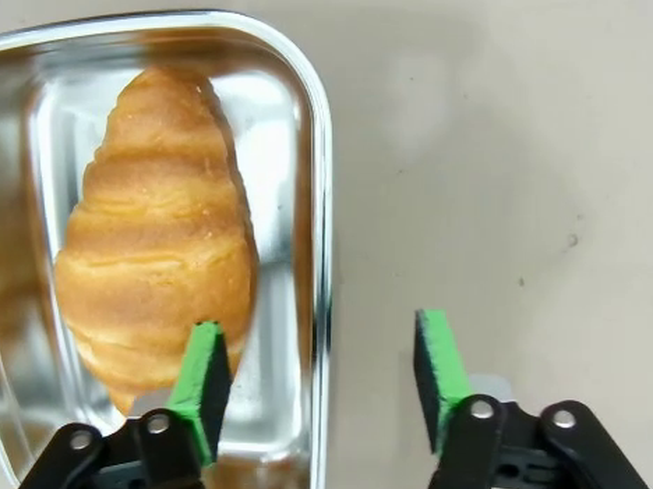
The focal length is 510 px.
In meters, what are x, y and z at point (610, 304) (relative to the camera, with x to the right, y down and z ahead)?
(0.116, 0.025, 0.184)

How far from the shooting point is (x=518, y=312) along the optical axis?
0.19m

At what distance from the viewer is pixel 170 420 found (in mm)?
98

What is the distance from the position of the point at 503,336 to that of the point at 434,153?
0.08 m

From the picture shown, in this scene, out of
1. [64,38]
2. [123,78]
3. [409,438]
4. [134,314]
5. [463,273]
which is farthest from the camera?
[409,438]

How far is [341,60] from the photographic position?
15.9 centimetres

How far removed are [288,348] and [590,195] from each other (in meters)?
0.13

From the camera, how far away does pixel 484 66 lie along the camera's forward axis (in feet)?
0.52

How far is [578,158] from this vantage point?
166 millimetres

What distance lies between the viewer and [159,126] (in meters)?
0.14

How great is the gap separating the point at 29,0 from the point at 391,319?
186mm

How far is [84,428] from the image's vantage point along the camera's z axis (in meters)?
0.10

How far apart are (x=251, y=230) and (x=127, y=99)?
61 mm

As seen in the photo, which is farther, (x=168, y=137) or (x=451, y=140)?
(x=451, y=140)

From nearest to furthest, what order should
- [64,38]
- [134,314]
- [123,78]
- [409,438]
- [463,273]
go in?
[64,38] < [134,314] < [123,78] < [463,273] < [409,438]

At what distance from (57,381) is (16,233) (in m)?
0.07

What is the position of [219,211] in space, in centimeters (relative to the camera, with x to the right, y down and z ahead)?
(-3.2, -1.0, 14.9)

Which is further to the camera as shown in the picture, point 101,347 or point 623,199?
point 623,199

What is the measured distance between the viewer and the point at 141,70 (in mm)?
158

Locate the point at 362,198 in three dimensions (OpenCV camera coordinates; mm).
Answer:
(12, -16, 174)

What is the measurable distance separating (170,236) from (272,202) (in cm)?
4.3

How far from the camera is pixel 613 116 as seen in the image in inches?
6.33

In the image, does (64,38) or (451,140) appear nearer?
(64,38)
